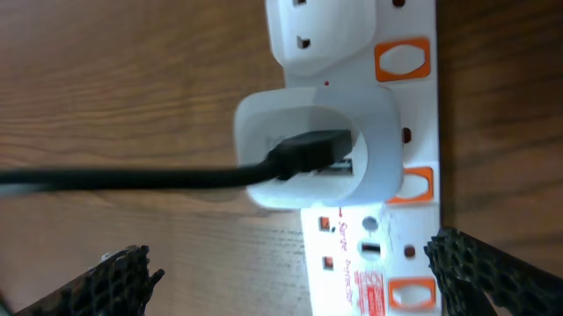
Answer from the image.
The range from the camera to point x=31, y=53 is 27.1 centimetres.
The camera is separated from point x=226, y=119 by 19.0 centimetres.
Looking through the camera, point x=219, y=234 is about 21.6 centimetres away.
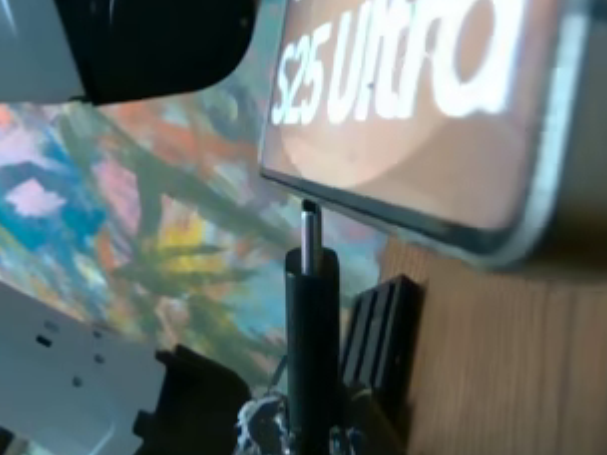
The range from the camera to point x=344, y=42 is 6.7 centimetres.
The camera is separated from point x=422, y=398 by 45.2 centimetres.
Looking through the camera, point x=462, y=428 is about 40.5 centimetres away.
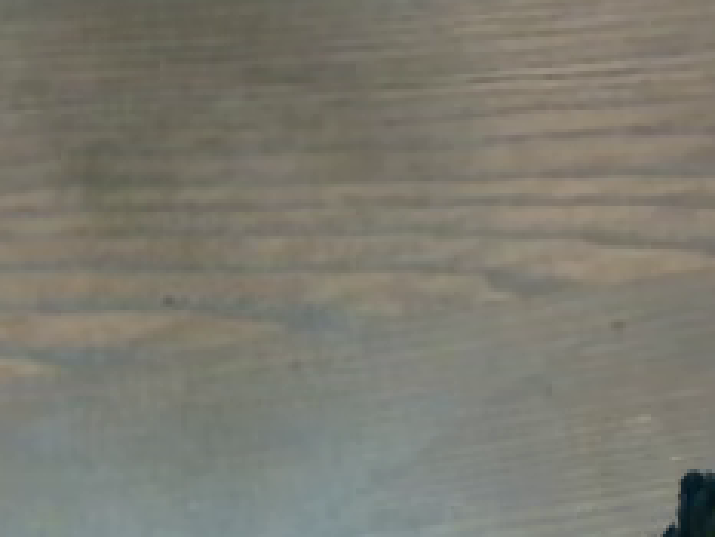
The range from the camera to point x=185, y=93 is 39.2 centimetres.
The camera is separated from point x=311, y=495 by 37.2 centimetres.
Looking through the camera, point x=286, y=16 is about 40.5 centimetres away.
